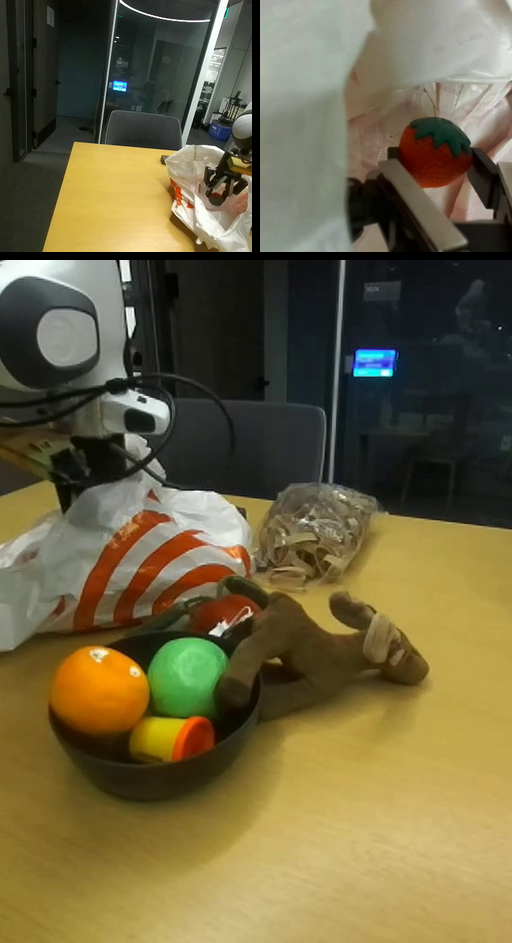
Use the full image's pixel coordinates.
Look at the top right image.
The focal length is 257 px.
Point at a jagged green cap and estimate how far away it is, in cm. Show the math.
Pixel: (442, 131)
Opposite edges: (413, 121), (470, 147)
Apparent size = √((470 - 413)² + (147 - 121)²) = 63 px
Physical size ≈ 3.8 cm
Distance from the camera = focal length · physical size / apparent size = 257 · 3.8 / 63 = 15.5 cm
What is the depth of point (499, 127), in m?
0.22
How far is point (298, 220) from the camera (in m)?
0.08
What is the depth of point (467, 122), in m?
0.22
